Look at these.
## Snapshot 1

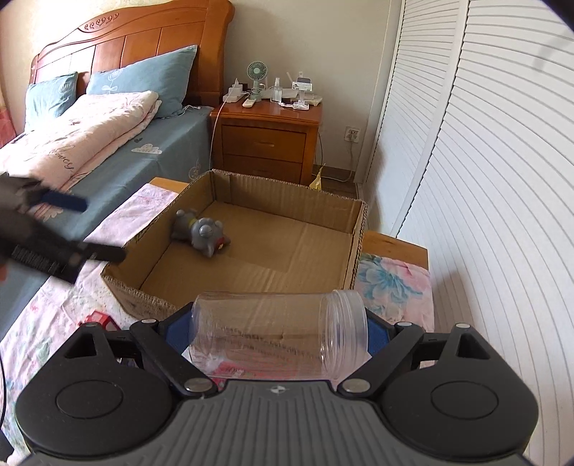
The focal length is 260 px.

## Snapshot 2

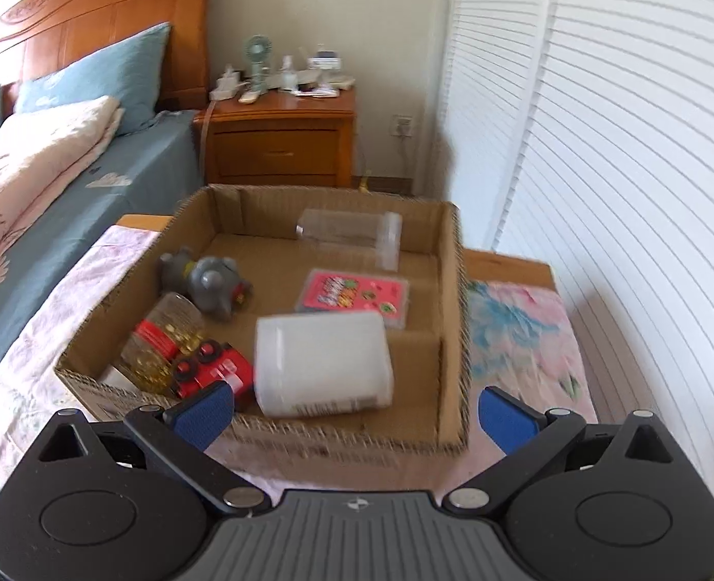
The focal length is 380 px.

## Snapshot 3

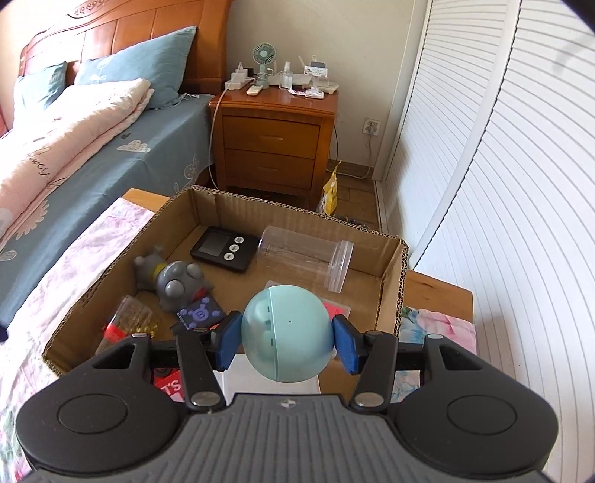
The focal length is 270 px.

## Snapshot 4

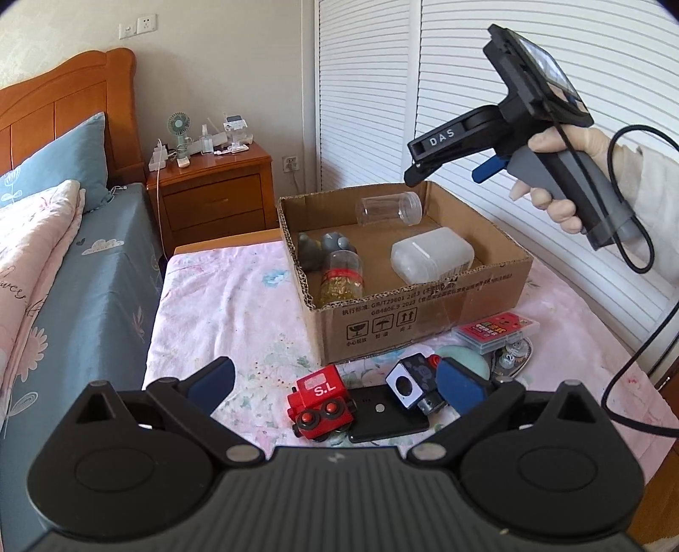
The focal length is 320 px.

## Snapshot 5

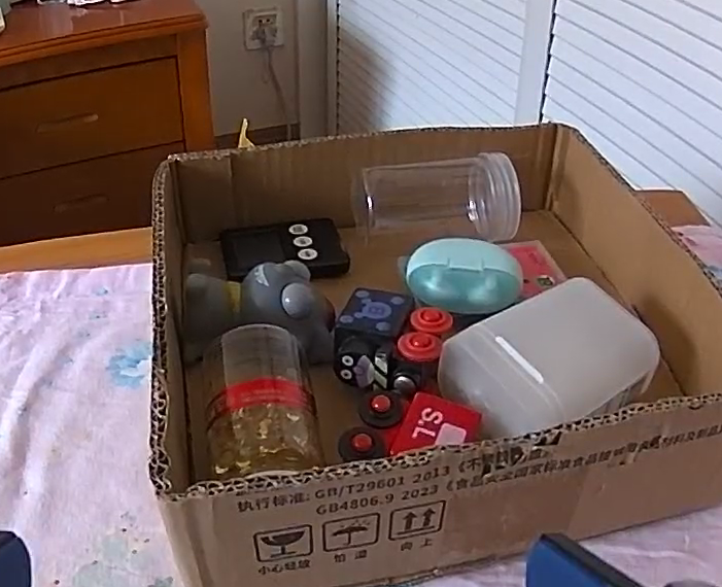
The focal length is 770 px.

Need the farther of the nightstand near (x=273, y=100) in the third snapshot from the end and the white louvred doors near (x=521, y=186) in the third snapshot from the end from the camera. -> The nightstand sits farther back.
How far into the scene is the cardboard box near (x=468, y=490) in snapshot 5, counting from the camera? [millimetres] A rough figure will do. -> 261 millimeters or so.
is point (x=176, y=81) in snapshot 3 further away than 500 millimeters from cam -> yes
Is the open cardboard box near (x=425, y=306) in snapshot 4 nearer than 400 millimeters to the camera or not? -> yes
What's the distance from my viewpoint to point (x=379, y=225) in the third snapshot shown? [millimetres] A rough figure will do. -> It's about 1243 millimeters away.
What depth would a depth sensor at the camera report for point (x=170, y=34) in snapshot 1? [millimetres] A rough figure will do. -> It's 972 millimeters away.
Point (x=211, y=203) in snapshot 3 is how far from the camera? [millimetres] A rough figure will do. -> 309 millimeters.
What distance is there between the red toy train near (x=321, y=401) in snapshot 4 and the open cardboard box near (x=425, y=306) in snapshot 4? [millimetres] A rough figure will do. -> Looks like 127 millimeters.
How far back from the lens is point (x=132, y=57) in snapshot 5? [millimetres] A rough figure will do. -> I'd say 1078 millimeters.
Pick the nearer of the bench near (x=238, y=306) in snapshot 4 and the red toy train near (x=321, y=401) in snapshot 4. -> The red toy train is closer to the camera.
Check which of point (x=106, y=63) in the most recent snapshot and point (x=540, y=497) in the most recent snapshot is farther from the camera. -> Probably point (x=106, y=63) in the most recent snapshot.
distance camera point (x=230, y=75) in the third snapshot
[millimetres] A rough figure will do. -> Roughly 1053 millimeters.
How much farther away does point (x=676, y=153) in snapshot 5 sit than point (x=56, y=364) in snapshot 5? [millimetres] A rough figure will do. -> by 293 millimeters
